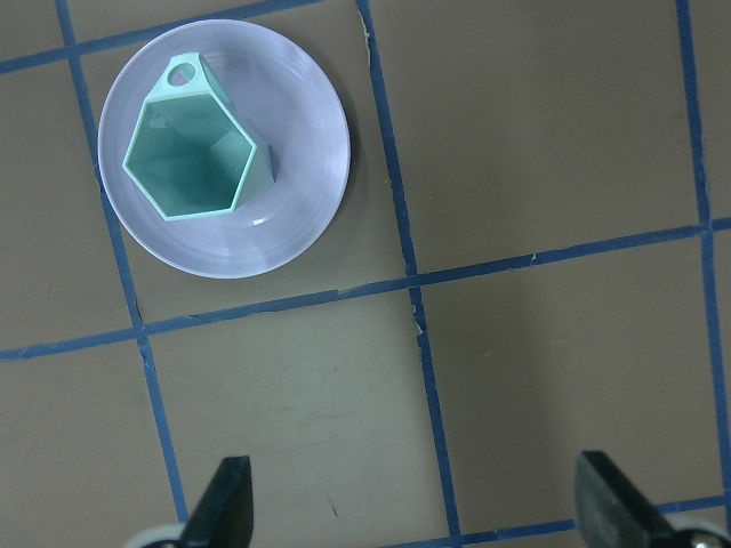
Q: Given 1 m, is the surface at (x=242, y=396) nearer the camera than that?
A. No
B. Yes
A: B. Yes
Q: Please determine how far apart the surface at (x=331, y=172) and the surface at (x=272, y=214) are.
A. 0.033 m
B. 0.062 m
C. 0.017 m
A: B. 0.062 m
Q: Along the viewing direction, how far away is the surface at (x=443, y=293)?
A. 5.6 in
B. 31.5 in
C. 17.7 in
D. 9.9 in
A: C. 17.7 in
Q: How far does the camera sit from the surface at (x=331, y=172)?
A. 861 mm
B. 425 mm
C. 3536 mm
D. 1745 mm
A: B. 425 mm
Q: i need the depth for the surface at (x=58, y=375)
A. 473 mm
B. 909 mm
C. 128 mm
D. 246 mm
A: A. 473 mm
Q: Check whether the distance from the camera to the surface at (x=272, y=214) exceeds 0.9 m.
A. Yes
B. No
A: B. No
